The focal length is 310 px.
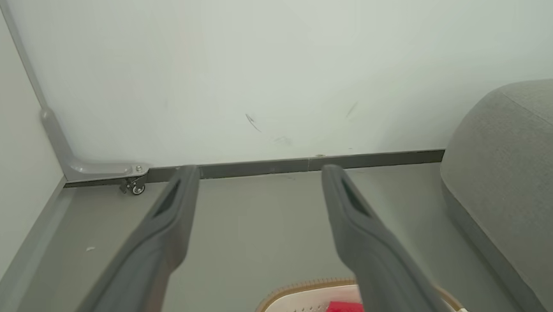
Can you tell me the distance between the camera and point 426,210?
31.82 inches

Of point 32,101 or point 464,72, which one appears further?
point 464,72

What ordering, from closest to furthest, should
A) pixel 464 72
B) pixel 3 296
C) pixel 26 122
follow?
1. pixel 3 296
2. pixel 26 122
3. pixel 464 72

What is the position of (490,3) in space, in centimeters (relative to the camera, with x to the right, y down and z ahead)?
(50.3, -35.6, 70.9)

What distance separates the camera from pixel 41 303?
23.79 inches

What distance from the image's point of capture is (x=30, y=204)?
0.65 metres

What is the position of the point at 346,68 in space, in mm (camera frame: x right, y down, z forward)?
(172, -215, 768)

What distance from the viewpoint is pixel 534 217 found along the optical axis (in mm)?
498

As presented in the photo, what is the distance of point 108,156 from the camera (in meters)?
0.83

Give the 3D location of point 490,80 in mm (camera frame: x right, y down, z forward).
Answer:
(577, -202, 839)

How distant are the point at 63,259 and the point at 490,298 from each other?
2.905ft

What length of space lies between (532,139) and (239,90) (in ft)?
1.93

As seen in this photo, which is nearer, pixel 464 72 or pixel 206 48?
pixel 206 48

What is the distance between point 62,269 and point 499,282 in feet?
2.97

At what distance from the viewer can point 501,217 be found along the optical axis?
56.4 cm

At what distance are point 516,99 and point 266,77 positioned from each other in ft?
1.66

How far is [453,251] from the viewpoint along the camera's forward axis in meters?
0.71

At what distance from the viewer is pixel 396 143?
0.93 meters

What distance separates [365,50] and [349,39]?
0.168 ft

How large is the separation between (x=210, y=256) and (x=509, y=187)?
0.59 m

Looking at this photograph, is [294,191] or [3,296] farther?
[294,191]

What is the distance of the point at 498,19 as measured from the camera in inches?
28.92

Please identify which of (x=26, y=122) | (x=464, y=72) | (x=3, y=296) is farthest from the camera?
(x=464, y=72)
